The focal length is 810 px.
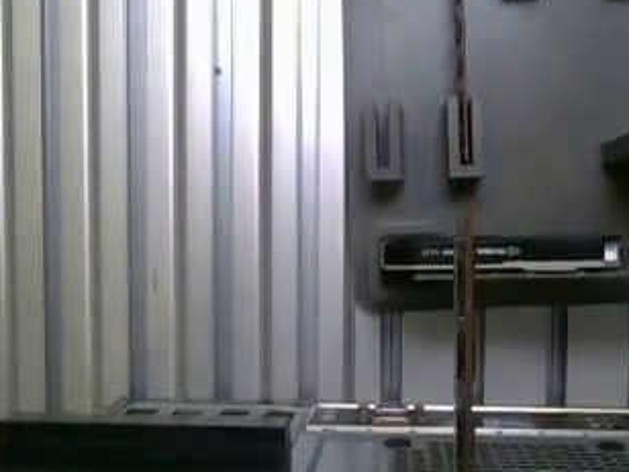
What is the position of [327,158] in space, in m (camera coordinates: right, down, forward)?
(0.007, -0.035, 0.376)

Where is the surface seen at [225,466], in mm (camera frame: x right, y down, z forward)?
(-26, 67, 236)

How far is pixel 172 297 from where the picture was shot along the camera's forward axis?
383 mm

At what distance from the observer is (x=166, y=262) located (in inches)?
15.09

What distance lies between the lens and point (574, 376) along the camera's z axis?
0.366m

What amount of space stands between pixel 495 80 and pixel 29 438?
24.1 centimetres

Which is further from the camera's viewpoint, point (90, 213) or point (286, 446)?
point (90, 213)

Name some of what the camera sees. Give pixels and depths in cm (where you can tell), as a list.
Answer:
- grey holder tray (568, 123): 35.8 cm
- ram (464, 325)

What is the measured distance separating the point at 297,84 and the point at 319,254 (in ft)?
0.256

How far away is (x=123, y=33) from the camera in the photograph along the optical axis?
1.265 ft

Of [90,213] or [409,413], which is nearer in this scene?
[409,413]

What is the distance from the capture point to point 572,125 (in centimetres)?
35.8

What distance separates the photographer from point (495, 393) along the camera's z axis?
369 mm

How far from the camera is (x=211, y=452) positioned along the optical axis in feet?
0.787

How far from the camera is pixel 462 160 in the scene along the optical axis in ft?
1.142

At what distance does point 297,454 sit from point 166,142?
16.6cm

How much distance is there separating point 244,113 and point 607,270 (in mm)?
180

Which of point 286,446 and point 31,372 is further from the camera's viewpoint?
point 31,372
